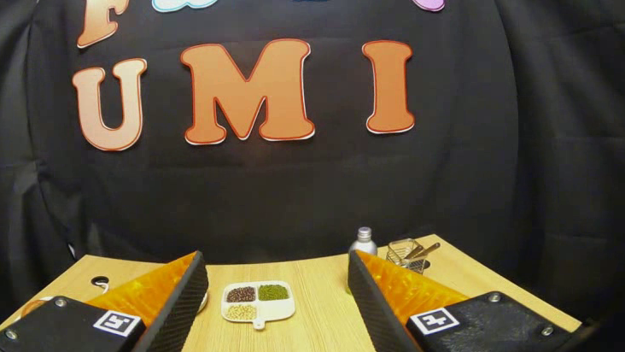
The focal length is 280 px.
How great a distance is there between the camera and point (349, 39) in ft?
2.22

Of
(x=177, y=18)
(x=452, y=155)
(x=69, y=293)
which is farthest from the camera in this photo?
(x=452, y=155)

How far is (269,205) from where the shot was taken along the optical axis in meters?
0.79

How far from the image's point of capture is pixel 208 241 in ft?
2.65

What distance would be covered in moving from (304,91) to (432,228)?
64.5 cm

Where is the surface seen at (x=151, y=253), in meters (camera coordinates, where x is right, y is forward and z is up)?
(-0.535, 0.815, -0.325)

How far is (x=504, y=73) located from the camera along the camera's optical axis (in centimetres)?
74.7

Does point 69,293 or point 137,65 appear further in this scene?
point 137,65

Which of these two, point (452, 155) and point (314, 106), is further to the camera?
point (452, 155)

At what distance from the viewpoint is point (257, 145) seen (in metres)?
0.74

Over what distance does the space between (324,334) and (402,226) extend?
1.657 ft

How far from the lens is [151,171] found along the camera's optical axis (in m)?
0.73

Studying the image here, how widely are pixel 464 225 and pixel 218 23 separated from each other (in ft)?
3.53

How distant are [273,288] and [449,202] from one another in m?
0.62

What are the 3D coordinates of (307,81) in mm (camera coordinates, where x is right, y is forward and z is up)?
(-9, 698, 283)

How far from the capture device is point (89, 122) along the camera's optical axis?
2.196 ft

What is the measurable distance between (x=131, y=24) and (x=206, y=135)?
19.05 inches

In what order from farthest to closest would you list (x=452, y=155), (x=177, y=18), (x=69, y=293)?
(x=452, y=155), (x=177, y=18), (x=69, y=293)

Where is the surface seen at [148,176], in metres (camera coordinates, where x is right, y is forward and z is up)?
(-0.488, 0.738, -0.015)

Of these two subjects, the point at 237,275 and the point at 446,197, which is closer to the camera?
the point at 237,275

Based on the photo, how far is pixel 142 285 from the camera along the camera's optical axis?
97mm

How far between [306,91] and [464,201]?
0.66 m

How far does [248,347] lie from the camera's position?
0.40 m
